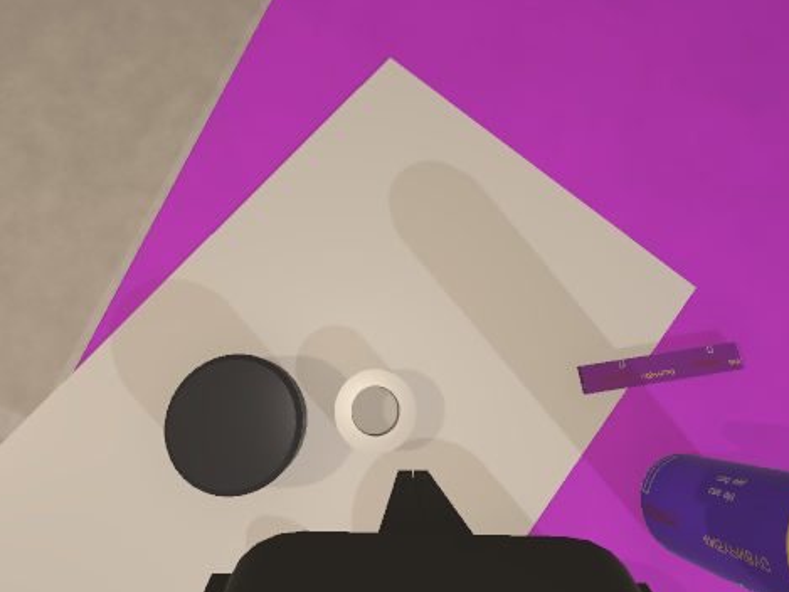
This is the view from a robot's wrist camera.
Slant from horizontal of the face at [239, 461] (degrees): 0
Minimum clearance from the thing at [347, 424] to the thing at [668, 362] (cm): 12
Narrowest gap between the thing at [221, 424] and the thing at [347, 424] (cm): 2
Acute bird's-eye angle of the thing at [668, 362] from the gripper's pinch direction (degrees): 10
